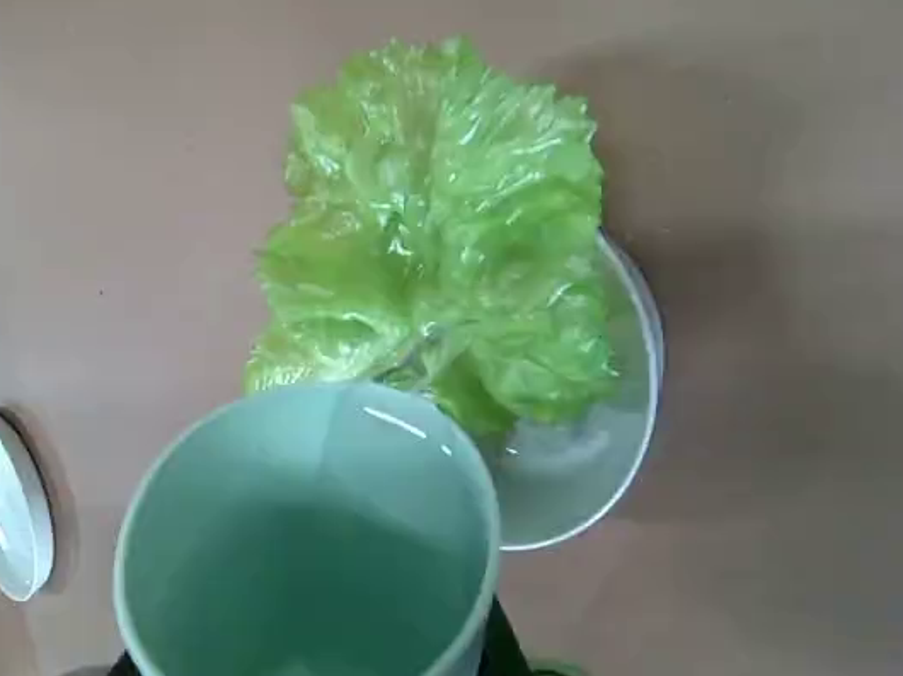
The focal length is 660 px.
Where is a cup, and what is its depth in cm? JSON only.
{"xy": [307, 550], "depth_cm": 16.3}
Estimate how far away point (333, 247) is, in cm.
21.2
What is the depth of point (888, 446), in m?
0.181
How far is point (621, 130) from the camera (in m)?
0.209
